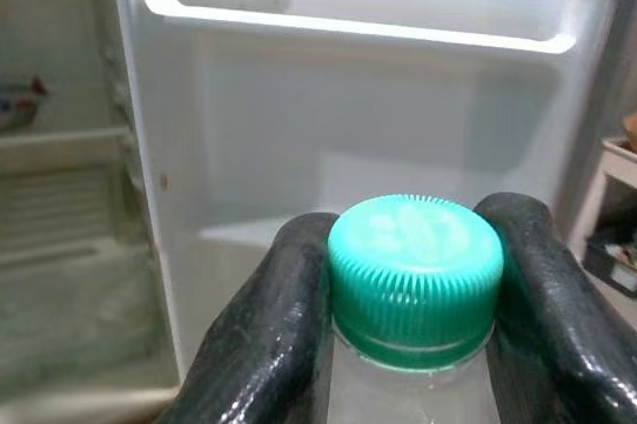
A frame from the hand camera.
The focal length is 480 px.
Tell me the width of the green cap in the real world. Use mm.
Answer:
I'd put it at 26 millimeters.
